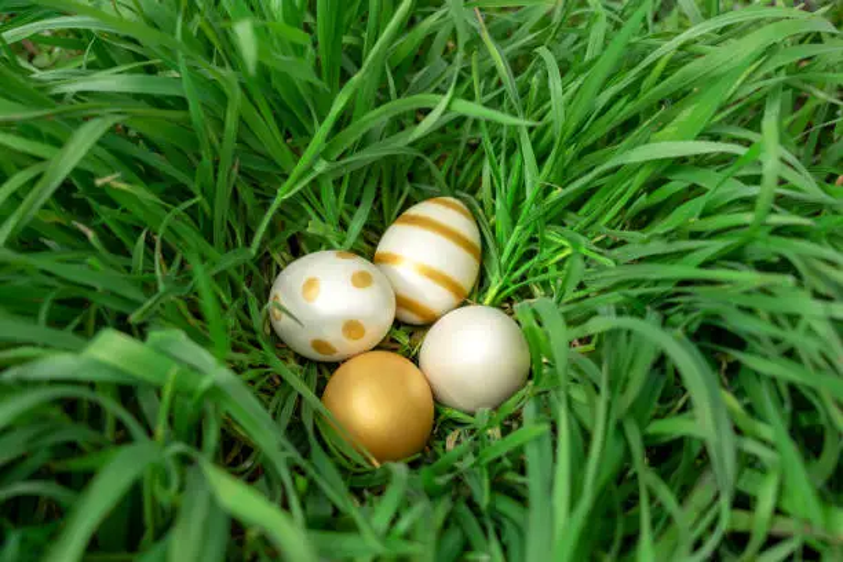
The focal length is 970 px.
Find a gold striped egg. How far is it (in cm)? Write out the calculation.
Location: (430, 258)
Edges: (413, 323), (446, 197)
Size in pixels = √((446 − 413)² + (323 − 197)²) = 130 px
Physical size ≈ 5.4 cm
Distance = focal length × physical size / size in pixels = 970 × 5.4 / 130 = 40.3 cm
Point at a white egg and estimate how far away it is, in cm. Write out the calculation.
Location: (332, 305)
Edges: (270, 306), (394, 305)
Size in pixels = √((394 − 270)² + (306 − 305)²) = 124 px
Physical size ≈ 4.9 cm
Distance = focal length × physical size / size in pixels = 970 × 4.9 / 124 = 38.3 cm
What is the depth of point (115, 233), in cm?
36.5
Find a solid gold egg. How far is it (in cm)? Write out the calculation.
Location: (382, 404)
Edges: (343, 364), (423, 448)
Size in pixels = √((423 − 343)² + (448 − 364)²) = 116 px
Physical size ≈ 4.5 cm
Distance = focal length × physical size / size in pixels = 970 × 4.5 / 116 = 37.6 cm
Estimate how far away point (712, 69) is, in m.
0.375
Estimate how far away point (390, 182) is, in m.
0.435
